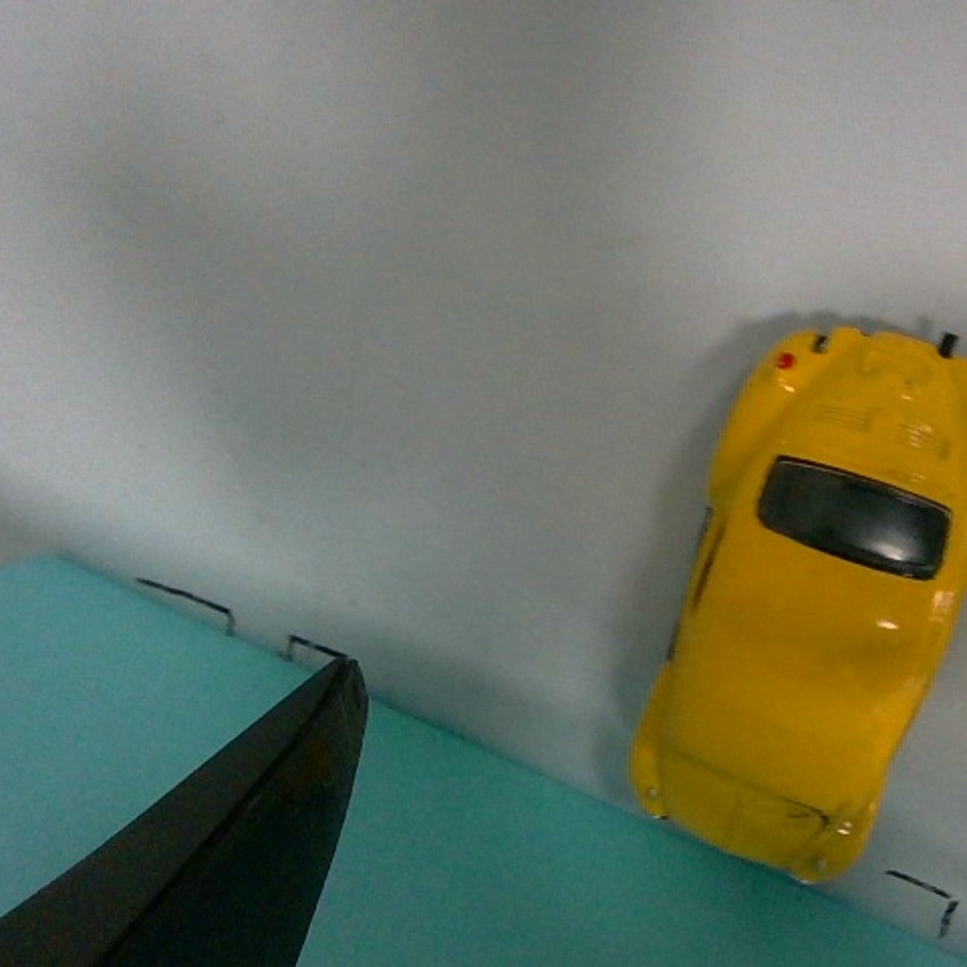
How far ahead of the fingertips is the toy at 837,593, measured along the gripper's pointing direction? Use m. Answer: 0.010 meters
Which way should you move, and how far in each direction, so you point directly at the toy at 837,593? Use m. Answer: Right 0.023 meters, then up 0.004 meters
